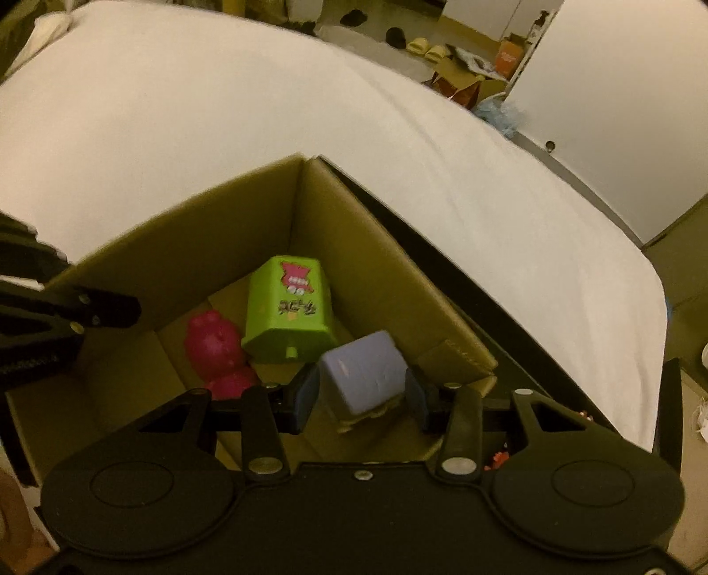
For this image, is the open cardboard box @ x=186, y=248 less than 7 centimeters away from the camera? (yes/no) Answer: No
Please compare the point at x=274, y=427 and the purple block @ x=363, y=372 and say which is nearer to the camera. Answer: The point at x=274, y=427
Estimate depth: the green block toy @ x=287, y=305. Answer: ~18.2 centimeters
